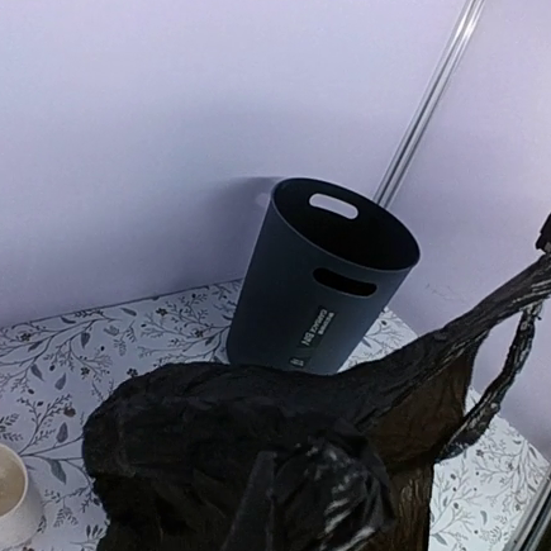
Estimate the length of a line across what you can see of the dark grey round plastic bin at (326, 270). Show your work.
Actual size ≈ 18.9 cm
Edge pixels: (249, 263), (385, 306)
Size in the image = √((385 - 249)² + (306 - 263)²) = 143 px
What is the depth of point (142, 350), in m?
0.632
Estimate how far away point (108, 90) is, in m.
0.461
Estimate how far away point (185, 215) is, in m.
0.673
